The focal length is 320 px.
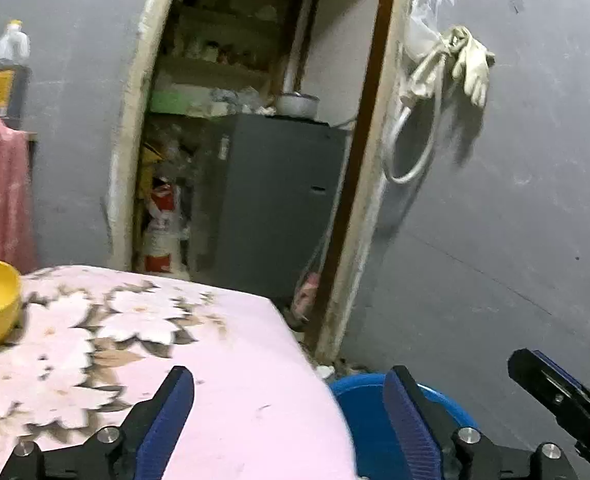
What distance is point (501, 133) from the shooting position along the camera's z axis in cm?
66.5

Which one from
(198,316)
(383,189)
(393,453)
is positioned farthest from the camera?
(383,189)

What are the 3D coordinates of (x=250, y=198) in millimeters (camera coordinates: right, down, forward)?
(-164, -157, 1175)

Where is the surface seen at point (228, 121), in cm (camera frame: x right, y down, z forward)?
(-24.7, -45.8, 113.5)

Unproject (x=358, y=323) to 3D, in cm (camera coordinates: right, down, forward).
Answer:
(23.2, 29.8, 110.6)

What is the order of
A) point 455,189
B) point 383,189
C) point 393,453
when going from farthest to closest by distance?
point 383,189 → point 455,189 → point 393,453

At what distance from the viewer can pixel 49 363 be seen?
0.775 ft

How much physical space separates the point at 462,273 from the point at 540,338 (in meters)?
0.285

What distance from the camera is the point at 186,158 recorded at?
1.546 m

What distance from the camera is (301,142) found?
1.202m

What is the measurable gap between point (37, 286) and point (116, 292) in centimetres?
13.1

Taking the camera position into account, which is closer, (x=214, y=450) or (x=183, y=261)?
(x=214, y=450)

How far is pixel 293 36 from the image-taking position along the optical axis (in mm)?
1776

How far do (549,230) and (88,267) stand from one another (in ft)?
2.973

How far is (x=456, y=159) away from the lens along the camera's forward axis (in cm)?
80.1

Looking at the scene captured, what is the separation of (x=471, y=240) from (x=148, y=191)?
4.752ft

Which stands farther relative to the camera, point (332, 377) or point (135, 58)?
point (332, 377)

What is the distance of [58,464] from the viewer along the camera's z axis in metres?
0.047

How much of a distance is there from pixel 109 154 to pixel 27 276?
362 mm

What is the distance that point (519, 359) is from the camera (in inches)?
4.91

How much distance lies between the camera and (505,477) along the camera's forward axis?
4.9 centimetres

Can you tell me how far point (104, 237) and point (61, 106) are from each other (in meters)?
0.340

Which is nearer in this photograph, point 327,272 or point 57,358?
point 57,358
